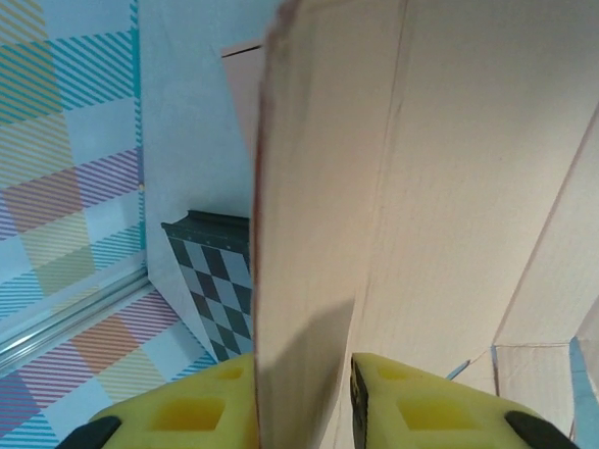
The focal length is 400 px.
Give me the range from the camera to the checkered mat at (211, 271).
about 45.7 cm

How far does the point at (28, 118) lie from the point of view of this shot?
about 44.3 cm

I need to know: is the point at (188, 387) over 10 cm from the camera?
no

What's the camera's distance to the point at (199, 130)?
about 42.6 cm

How far are the point at (187, 159) and the point at (84, 405) from each other?
about 48.9 cm

Which is nearer to us in this shot, the point at (84, 405) or the point at (475, 407)?
the point at (475, 407)

